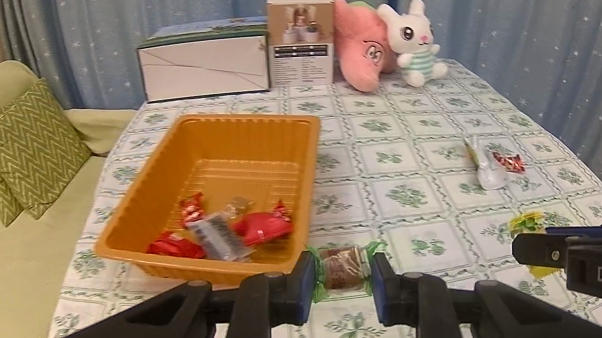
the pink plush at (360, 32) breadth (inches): 4.6
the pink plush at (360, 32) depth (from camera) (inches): 27.1
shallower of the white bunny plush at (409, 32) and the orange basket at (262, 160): orange basket
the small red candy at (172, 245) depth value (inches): 13.0
